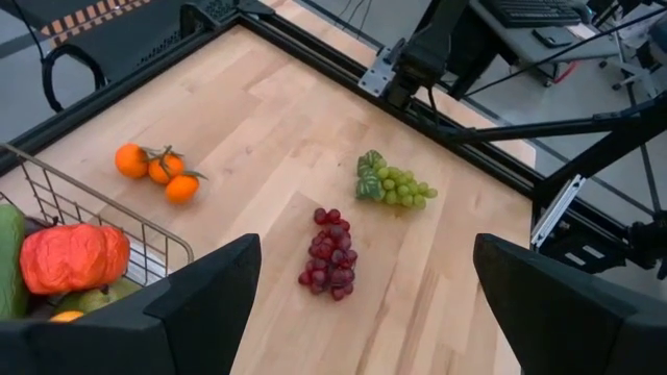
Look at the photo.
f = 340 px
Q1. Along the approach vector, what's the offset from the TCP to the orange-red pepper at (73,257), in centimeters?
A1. 13.8 cm.

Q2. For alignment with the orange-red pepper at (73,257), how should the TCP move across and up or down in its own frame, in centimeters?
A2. Left by 22.3 cm / down by 8.8 cm.

